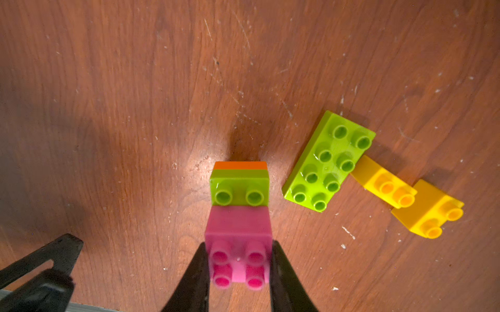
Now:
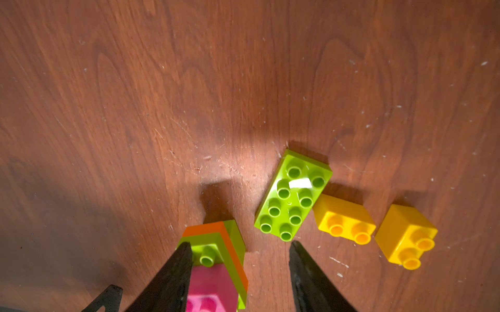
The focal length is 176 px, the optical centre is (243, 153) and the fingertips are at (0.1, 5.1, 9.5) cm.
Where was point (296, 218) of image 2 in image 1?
[334, 185]
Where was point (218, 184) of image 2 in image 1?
[259, 120]
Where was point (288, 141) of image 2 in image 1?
[358, 85]
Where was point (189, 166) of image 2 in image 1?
[232, 87]
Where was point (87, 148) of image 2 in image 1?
[83, 18]
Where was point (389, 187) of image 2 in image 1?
[425, 161]
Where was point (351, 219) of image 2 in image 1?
[399, 181]
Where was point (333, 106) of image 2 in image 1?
[418, 59]
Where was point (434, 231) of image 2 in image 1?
[461, 204]
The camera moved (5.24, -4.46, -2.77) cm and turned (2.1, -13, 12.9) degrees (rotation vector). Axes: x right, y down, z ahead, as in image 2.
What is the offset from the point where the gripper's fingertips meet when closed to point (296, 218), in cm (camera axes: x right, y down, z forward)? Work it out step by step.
Same point in image 1: (334, 185)
Lens distortion: small
With the camera's turn undone = (334, 185) rotated by (-2.1, 13, -12.9) degrees = (400, 168)
Shift in x = 400 − 296 = 104 px
Pixels from centre = 400 − 243 = 157 px
Depth = (focal length × move right − pixels from centre × move ahead) ÷ shift = (176 × 5.24 − 157 × (-2.77)) ÷ 104 = (922.24 − (-434.89)) ÷ 104 = 1357.13 ÷ 104 = 13.0 cm
Right of the camera ≈ 4.0 cm
Down from the camera ≈ 4.5 cm
Offset = (right, down, depth) − fingertips = (4.0, 4.5, 13.0) − (0.1, 5.1, 9.5) = (3.9, -0.6, 3.5) cm
Between the fingers? no
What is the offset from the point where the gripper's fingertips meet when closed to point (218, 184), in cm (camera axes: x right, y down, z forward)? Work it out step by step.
Same point in image 1: (259, 120)
Lens distortion: small
With the camera's turn undone = (259, 120) rotated by (-2.1, 13, -12.9) degrees = (293, 118)
Shift in x = 293 − 218 = 75 px
Pixels from centre = 293 − 243 = 50 px
Depth = (focal length × move right − pixels from centre × move ahead) ÷ shift = (176 × 5.24 − 50 × (-2.77)) ÷ 75 = (922.24 − (-138.5)) ÷ 75 = 1060.74 ÷ 75 = 14.1 cm
Right of the camera ≈ -2.0 cm
Down from the camera ≈ 2.3 cm
Offset = (right, down, depth) − fingertips = (-2.0, 2.3, 14.1) − (0.1, 5.1, 9.5) = (-2.1, -2.8, 4.6) cm
Between the fingers? no
